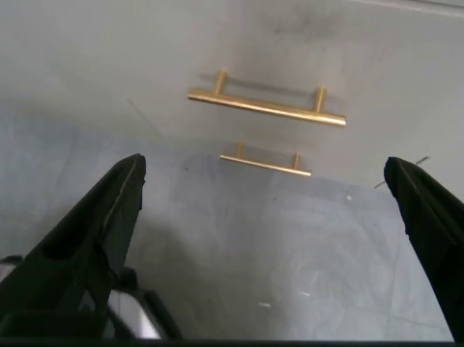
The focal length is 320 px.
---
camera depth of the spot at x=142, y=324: 466mm
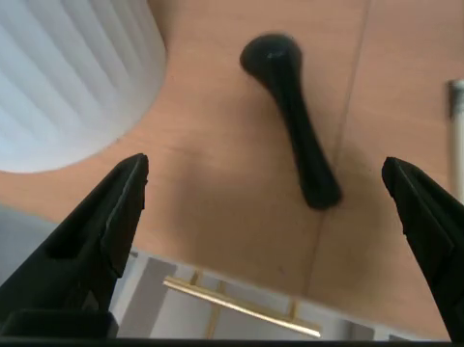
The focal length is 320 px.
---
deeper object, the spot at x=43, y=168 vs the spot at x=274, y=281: The spot at x=43, y=168
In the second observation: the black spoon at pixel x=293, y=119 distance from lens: 209mm
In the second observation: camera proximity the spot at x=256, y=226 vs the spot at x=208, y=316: The spot at x=256, y=226
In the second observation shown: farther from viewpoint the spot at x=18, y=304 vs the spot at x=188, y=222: The spot at x=188, y=222
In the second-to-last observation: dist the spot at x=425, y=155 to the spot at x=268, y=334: 489mm
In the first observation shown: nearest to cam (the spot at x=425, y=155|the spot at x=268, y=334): The spot at x=425, y=155
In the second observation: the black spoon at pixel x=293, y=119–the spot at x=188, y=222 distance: 95mm
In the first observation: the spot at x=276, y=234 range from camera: 694mm
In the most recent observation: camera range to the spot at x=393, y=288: 172mm
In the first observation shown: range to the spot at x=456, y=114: 293mm
